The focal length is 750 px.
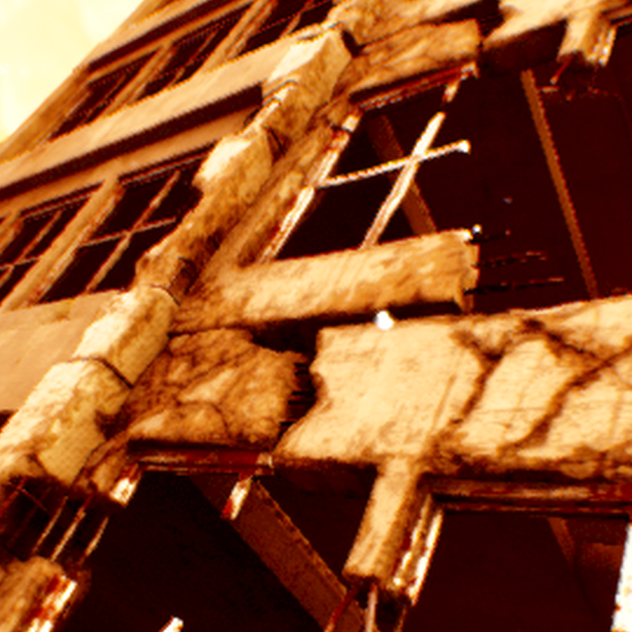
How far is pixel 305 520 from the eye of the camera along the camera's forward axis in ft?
34.1

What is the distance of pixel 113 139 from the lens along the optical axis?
21.1 ft

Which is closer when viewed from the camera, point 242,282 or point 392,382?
point 392,382

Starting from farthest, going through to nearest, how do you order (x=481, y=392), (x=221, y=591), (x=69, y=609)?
1. (x=221, y=591)
2. (x=69, y=609)
3. (x=481, y=392)

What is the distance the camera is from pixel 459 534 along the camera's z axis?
9090mm

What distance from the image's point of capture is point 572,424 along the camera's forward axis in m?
2.12

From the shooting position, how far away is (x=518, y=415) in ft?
7.31

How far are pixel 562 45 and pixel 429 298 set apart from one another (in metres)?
1.77

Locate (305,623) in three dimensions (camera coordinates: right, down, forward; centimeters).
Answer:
(-8, 209, 481)

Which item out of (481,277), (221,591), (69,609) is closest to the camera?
(69,609)

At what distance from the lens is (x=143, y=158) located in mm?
6031

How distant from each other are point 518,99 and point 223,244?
17.8 ft

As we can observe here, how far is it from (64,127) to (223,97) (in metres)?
4.17

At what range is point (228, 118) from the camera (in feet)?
18.6

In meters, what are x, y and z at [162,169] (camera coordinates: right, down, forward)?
(-1.17, -1.05, 5.77)

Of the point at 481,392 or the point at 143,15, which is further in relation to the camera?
the point at 143,15

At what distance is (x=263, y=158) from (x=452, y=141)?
16.9ft

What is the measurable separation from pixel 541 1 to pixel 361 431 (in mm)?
2995

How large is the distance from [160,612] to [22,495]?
3456mm

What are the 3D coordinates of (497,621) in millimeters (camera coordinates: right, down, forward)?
(2548, 4352, 10329)

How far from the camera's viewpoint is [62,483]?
303 centimetres

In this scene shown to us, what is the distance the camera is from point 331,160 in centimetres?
445
